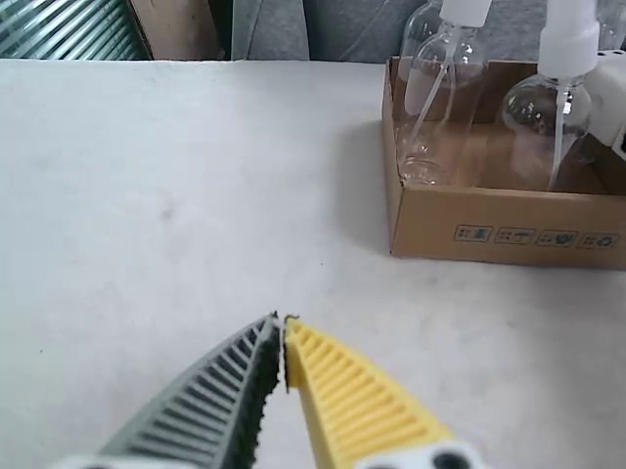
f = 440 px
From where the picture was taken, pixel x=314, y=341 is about 12 cm away.
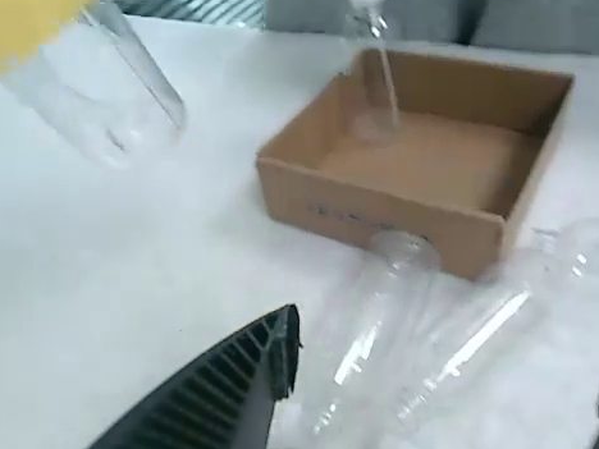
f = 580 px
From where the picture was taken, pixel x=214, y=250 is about 38 cm away.
